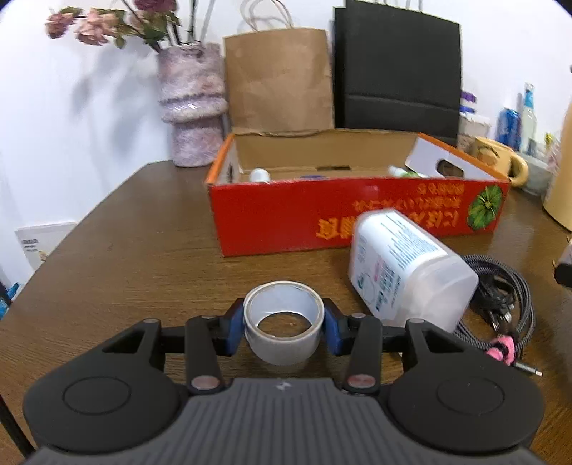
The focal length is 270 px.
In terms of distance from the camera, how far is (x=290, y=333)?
0.542ft

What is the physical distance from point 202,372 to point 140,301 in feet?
0.53

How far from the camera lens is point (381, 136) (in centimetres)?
40.8

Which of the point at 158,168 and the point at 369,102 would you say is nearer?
the point at 369,102

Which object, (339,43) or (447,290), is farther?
(339,43)

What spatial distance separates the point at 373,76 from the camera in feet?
1.30

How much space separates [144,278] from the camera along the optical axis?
8.55 inches

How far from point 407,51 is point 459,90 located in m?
0.14

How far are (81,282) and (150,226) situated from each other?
0.11 meters

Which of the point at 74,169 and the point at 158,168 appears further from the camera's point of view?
the point at 74,169

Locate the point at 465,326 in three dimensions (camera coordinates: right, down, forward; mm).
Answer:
(125, 61, 147)

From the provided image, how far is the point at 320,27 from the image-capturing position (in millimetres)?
431

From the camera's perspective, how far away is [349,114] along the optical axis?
436mm

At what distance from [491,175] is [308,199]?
0.808ft

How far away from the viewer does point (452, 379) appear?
5.2 cm

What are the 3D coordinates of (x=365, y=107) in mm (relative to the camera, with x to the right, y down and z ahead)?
(147, -239, 429)

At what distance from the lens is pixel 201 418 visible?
4.5cm

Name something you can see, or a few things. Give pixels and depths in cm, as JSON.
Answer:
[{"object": "brown wooden table", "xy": [136, 250], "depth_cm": 25.4}, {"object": "red box", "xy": [286, 214], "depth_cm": 21.8}]
